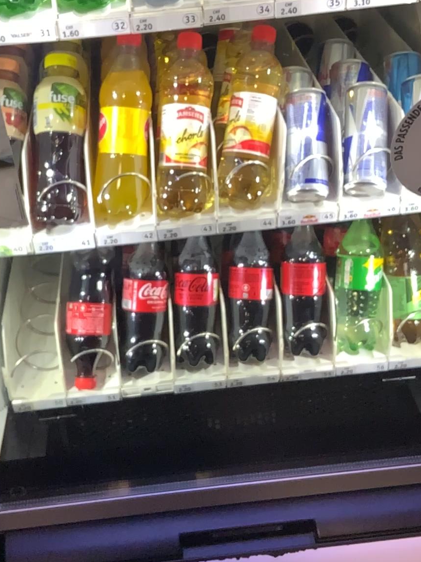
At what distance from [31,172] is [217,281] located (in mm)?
322

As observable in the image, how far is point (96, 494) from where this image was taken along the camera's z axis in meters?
1.03

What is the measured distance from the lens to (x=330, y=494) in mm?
1044

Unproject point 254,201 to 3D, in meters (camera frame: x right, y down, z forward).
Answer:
(0.06, -0.11, 1.03)

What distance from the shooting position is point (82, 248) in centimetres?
106

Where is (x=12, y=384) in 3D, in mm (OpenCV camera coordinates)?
(-294, 154, 1172)

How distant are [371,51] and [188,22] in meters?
0.50

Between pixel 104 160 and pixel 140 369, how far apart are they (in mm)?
371

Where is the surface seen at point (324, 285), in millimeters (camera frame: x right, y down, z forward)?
(164, 6, 1142)

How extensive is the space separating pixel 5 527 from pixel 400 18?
90 cm

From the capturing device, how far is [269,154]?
40.2 inches

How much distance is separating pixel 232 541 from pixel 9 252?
0.48 metres

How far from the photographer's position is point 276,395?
1215mm

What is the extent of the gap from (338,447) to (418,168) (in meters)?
0.41

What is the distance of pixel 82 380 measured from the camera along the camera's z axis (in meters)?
1.14

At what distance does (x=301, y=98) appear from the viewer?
1006 mm

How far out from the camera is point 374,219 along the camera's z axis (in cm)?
118

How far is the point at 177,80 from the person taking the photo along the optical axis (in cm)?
103
